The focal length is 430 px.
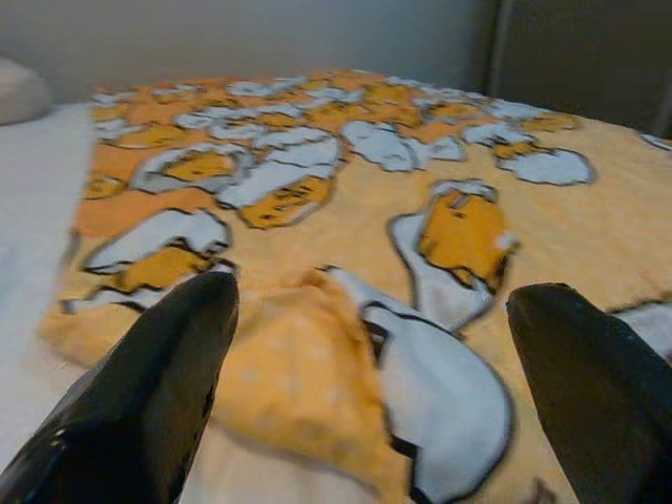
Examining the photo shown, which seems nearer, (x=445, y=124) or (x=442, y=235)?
(x=442, y=235)

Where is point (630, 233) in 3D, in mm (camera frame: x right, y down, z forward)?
(305, -18, 441)

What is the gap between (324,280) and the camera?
0.952ft

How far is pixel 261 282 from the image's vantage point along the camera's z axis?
0.365m

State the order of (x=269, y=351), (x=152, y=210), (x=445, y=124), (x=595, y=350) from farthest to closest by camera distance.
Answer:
1. (x=445, y=124)
2. (x=152, y=210)
3. (x=269, y=351)
4. (x=595, y=350)

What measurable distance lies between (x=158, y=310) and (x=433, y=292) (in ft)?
0.950

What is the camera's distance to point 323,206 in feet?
1.590

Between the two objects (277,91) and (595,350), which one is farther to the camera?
(277,91)

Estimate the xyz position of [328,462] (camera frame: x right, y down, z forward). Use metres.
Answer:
(-0.006, 0.123, 0.246)

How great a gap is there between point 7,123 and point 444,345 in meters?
1.042

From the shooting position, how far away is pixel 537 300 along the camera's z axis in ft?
0.300

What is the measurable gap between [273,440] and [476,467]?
4.44 inches

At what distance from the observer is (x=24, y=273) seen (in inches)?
16.41

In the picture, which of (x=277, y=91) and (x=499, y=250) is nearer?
(x=499, y=250)

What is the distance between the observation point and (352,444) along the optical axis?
0.231 meters

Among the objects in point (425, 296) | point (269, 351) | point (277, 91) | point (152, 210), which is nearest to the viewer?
point (269, 351)

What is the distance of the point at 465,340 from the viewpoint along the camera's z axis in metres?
0.307

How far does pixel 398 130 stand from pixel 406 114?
0.105 m

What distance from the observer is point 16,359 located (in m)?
0.319

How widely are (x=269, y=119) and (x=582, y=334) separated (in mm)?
813

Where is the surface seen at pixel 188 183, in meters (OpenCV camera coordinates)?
(-0.201, -0.091, 0.566)

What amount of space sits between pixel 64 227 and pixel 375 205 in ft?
1.185

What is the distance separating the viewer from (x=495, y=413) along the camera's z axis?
0.769 ft
